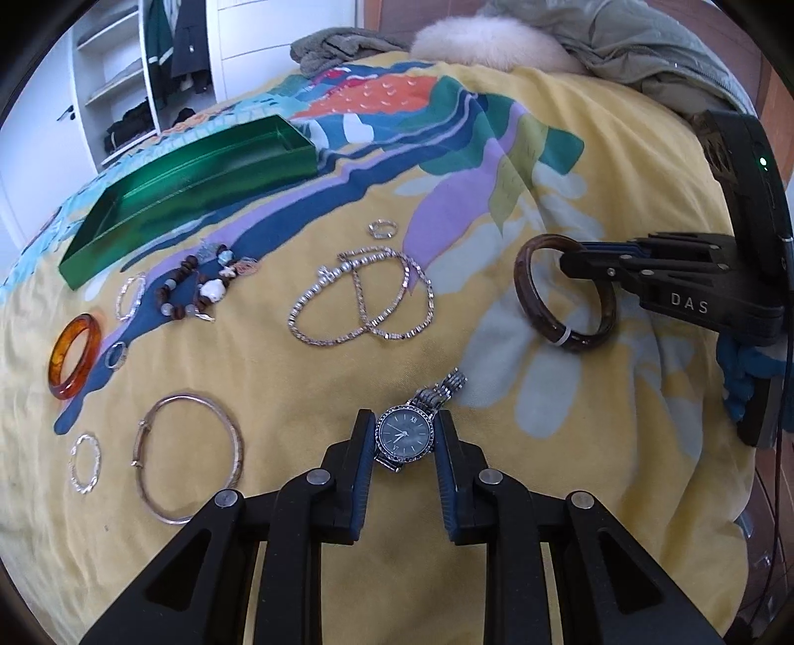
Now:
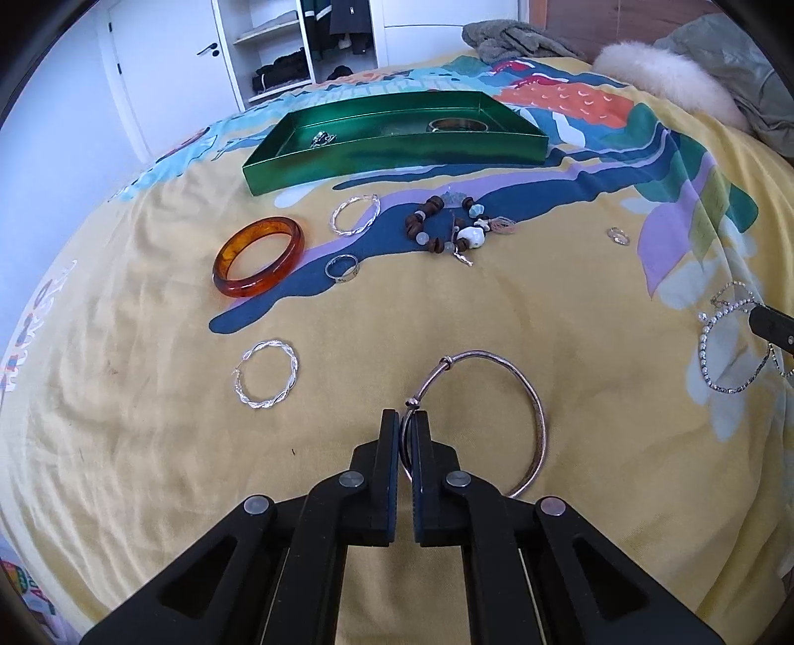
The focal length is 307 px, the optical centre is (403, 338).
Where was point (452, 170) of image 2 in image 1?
[219, 216]
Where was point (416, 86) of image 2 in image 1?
[227, 122]
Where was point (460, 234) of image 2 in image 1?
[201, 292]
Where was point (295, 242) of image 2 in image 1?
[90, 338]
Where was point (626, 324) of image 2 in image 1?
[369, 337]
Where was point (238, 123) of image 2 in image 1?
[80, 200]
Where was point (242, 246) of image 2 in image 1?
[66, 347]
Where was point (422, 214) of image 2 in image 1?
[170, 282]
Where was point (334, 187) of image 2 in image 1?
[121, 270]
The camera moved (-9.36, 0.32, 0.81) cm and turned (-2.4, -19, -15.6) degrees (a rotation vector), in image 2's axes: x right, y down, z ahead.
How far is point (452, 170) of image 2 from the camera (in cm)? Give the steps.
Match in image 1: (219, 216)
Lens distortion: too large to triangulate
Depth by eye ~ 24.3 cm
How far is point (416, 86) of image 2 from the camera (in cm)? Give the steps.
Match in image 1: (227, 122)
Lens distortion: too large to triangulate
Depth by eye ~ 47.2 cm
